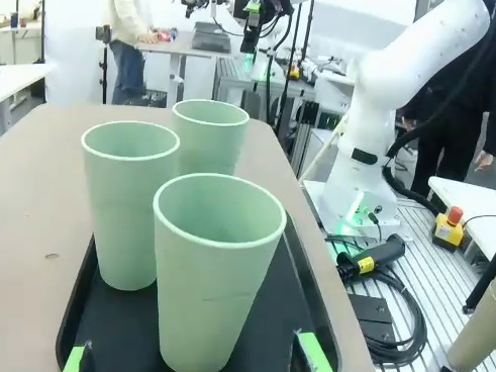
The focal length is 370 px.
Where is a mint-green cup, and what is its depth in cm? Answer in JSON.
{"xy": [117, 186], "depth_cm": 29.0}
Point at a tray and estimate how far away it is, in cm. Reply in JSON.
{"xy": [104, 314], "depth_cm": 34.5}
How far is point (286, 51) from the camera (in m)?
2.325
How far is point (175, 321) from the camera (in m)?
0.258
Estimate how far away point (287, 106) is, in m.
2.186
